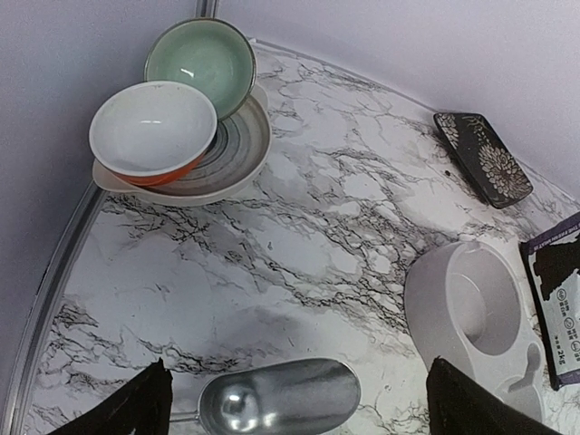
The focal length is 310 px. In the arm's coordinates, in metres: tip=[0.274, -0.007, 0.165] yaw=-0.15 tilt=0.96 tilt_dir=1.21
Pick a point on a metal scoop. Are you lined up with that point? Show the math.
Metal scoop: pixel (303, 396)
Spot straight below the gripper: (250, 378)
Gap right in the image ≈ 0.035 m
Gap up in the image ≈ -0.013 m
Image right, in the arm's axes = (cos(yaw), sin(yaw)) = (cos(-0.15), sin(-0.15)) = (0.989, -0.149)
Image up, in the arm's axes = (-sin(yaw), cos(yaw)) = (0.149, 0.989)
Move = gap right · image right + gap up · image up = 0.035 · (0.989, -0.149) + (-0.013) · (0.149, 0.989) = (0.033, -0.018) m
Goal = tip + move = (0.274, -0.007) + (0.033, -0.018) = (0.307, -0.025) m
Length of the move = √(0.033² + (-0.018)²) = 0.038 m
Lined up (within 0.02 m)? 0.038 ≥ 0.02, so no
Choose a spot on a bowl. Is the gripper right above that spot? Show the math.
Bowl: pixel (151, 131)
Spot straight below the gripper: (250, 378)
Gap right in the image ≈ -0.110 m
Gap up in the image ≈ 0.209 m
Image right, in the arm's axes = (cos(yaw), sin(yaw)) = (cos(-0.15), sin(-0.15)) = (0.989, -0.149)
Image up, in the arm's axes = (-sin(yaw), cos(yaw)) = (0.149, 0.989)
Move = gap right · image right + gap up · image up = -0.110 · (0.989, -0.149) + 0.209 · (0.149, 0.989) = (-0.078, 0.223) m
Goal = tip + move = (0.274, -0.007) + (-0.078, 0.223) = (0.196, 0.216) m
Length of the move = √((-0.078)² + 0.223²) = 0.236 m
Lined up (within 0.02 m)? 0.236 ≥ 0.02, so no
